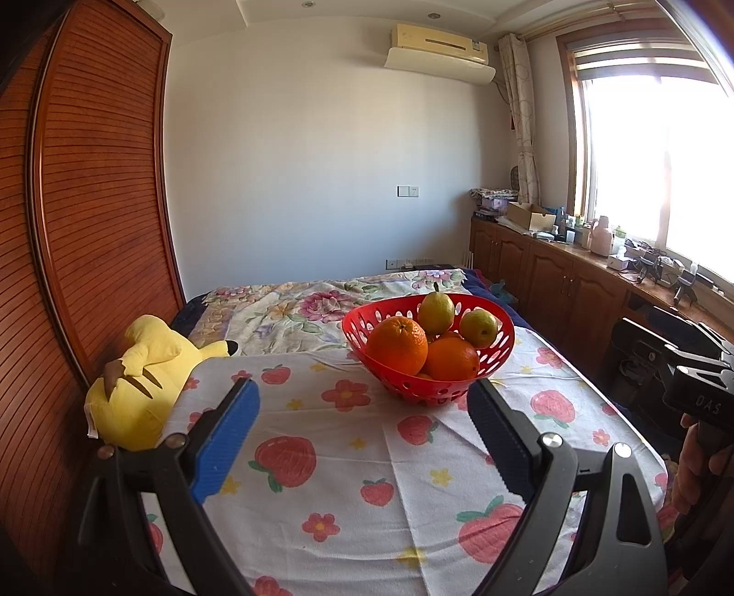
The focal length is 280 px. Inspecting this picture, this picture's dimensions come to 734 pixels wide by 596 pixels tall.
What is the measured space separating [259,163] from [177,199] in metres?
0.73

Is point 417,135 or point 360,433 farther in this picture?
point 417,135

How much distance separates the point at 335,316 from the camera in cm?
117.5

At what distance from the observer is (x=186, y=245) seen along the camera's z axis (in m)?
1.93

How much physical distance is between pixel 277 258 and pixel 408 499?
211.3 centimetres

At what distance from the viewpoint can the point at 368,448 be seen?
0.31 metres

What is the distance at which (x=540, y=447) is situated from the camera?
2.59 inches

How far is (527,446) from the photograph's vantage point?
6.7 centimetres

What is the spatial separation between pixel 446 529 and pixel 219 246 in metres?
2.29

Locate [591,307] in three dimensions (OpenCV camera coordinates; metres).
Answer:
(1.187, 0.016, 1.127)

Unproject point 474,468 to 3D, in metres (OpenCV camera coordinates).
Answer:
(0.126, 0.190, 0.267)

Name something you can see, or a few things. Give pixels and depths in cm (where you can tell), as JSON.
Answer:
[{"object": "strawberry tablecloth", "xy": [348, 463], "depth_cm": 28.6}, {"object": "yellow plush toy", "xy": [137, 381], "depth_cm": 45.1}, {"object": "red basket", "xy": [497, 353]}]

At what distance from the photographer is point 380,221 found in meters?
2.15

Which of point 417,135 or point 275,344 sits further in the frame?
point 417,135

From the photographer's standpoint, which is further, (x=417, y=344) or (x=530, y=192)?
(x=530, y=192)

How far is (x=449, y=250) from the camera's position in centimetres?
235.2

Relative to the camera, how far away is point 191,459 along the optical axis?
0.208 feet

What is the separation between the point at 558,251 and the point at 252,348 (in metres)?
1.64
